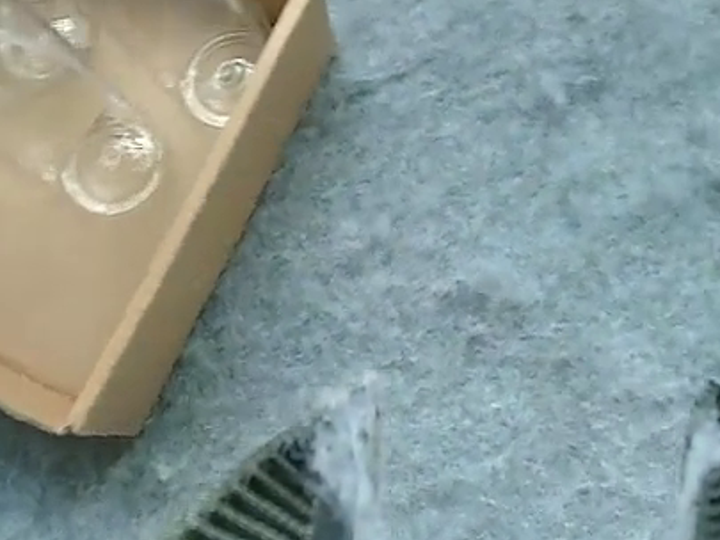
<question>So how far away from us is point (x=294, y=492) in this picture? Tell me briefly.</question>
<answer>About 0.107 metres.</answer>
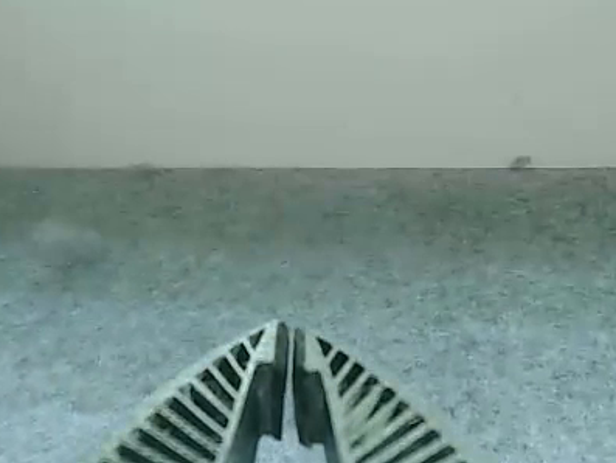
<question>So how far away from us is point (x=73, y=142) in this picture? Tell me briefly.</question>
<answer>About 0.531 metres.</answer>
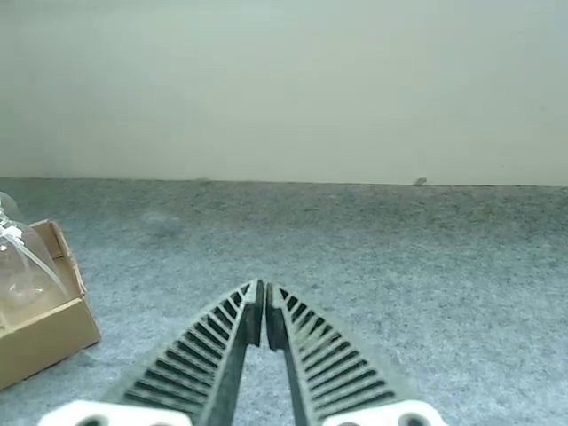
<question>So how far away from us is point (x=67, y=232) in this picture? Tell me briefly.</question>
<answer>About 0.440 metres.</answer>
